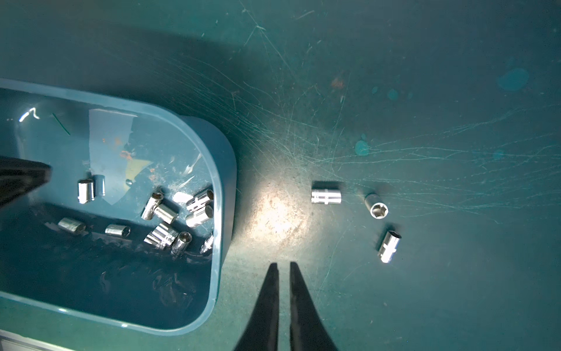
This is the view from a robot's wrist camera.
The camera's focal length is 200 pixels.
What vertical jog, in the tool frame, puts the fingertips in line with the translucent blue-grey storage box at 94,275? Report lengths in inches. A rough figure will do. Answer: 3 inches down
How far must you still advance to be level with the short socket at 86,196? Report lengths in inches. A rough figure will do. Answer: About 4 inches
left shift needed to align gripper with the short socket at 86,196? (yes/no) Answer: Yes
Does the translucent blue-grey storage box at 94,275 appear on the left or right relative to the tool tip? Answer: Left
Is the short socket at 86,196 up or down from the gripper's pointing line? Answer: Down
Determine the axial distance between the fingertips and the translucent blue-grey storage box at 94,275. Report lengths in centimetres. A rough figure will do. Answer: About 6 centimetres
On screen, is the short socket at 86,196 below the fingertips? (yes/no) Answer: No
